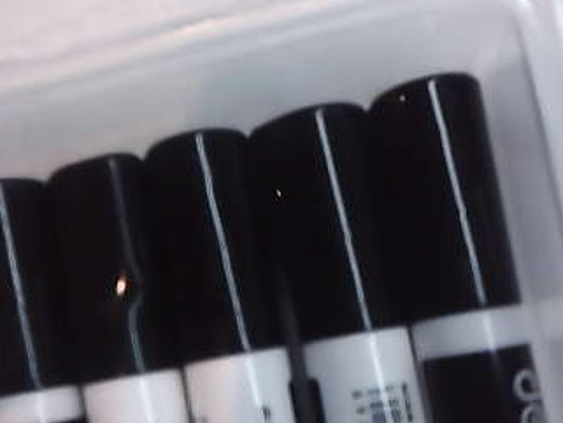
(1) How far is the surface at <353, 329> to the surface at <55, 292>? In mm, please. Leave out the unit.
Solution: 43
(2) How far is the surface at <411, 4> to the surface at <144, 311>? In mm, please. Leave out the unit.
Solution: 62
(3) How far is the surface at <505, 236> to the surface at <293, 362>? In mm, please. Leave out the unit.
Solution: 33
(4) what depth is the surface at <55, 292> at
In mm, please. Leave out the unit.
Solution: 112
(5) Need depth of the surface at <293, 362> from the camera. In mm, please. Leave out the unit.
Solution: 107
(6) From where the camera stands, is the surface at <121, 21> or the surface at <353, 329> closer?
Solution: surface at <353, 329>
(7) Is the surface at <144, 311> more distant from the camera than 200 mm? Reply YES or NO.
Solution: NO
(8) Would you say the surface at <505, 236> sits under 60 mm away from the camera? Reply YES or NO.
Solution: NO
